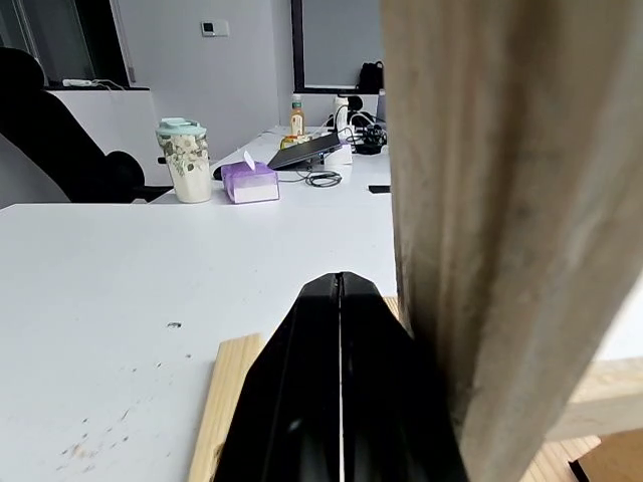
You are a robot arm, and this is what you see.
Find out if the spot at x=146, y=304 is farther than 20 inches from the camera
Reply YES or NO.
NO
Relative to the spot at x=25, y=414, how far back does the spot at x=44, y=368 sit (inches)?
1.4 inches
Quick sanity check: the spot at x=86, y=276 more than 30 inches out from the camera? Reply YES or NO.
NO
